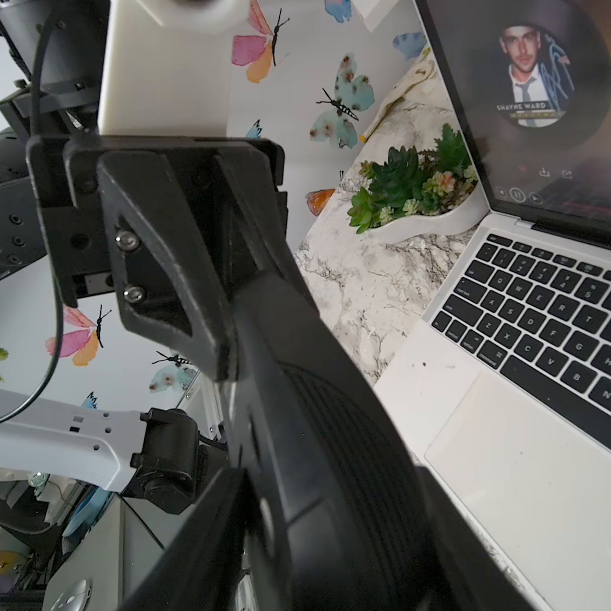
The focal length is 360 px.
Determine the left-right offset of the succulent pot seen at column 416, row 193 from the fingertips. Measure in centimeters. A rough figure will do. right: 10
Determine the left-right offset of the silver laptop from the fingertips. Measure in centimeters. A rough figure will do. right: 16
In the image seen by the wrist camera, must the arm shift upward or downward to aim at the silver laptop? down
the depth at the silver laptop? Measure in centimeters. A rough figure will do. Just the number. 22
With 50 centimeters more along my pointing direction, would I still be short of the succulent pot? Answer yes or no. No
